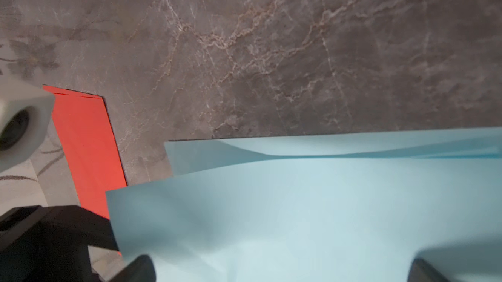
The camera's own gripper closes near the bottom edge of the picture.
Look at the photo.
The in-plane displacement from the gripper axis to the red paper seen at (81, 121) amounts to 21 cm left and 3 cm down.
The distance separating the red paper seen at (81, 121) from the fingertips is 28 cm.
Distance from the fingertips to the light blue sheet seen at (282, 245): 3 cm.
